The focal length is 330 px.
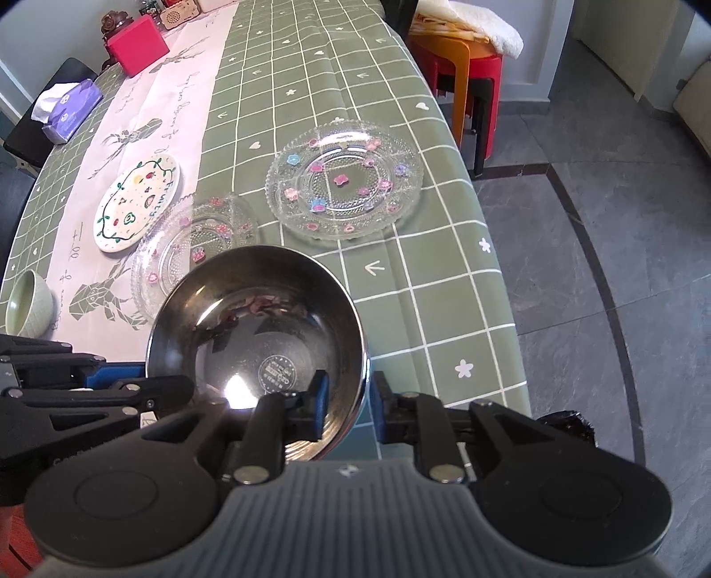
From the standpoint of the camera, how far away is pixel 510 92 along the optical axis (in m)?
1.16

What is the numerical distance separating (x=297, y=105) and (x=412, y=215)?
0.729 feet

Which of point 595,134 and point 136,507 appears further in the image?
point 595,134

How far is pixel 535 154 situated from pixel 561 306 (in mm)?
677

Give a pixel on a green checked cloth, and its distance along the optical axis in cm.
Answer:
(400,289), 26.2 cm

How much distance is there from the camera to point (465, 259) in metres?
0.26

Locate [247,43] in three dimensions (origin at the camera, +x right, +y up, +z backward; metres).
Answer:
(-0.194, 0.483, -0.468)

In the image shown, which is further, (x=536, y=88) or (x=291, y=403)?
(x=536, y=88)

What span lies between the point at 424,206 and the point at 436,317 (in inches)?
4.04

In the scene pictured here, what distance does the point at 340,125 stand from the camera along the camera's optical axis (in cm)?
33.5

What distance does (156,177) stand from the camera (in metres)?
0.35

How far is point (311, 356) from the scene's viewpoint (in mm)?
158

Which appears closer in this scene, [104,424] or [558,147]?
[104,424]

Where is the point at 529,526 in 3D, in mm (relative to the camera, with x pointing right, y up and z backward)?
(30, -37, -39)

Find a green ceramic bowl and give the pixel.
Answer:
[29, 306]

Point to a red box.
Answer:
(137,42)

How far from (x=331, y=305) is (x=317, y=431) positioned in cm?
7.3

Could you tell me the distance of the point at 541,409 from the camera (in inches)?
33.69

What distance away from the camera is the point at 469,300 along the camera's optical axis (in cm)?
25.0

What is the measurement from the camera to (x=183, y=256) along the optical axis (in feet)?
1.00
